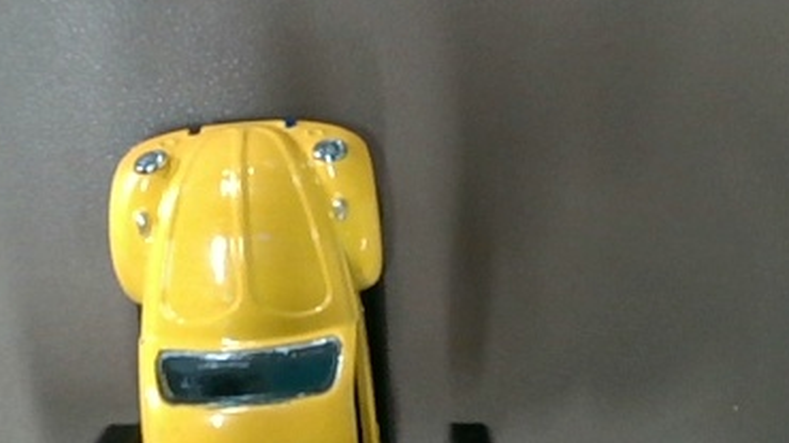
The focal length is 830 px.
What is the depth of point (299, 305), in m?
0.13
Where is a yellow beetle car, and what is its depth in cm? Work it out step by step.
Location: (244, 224)
Endpoints: (141, 395), (373, 382)
Apparent size = sqrt((373 - 141)^2 + (395 - 382)^2) = 232 px
Physical size: about 3.8 cm
Distance = focal length * physical size / apparent size = 830 * 3.8 / 232 = 13.6 cm
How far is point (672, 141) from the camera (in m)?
0.16
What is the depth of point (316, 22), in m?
0.15
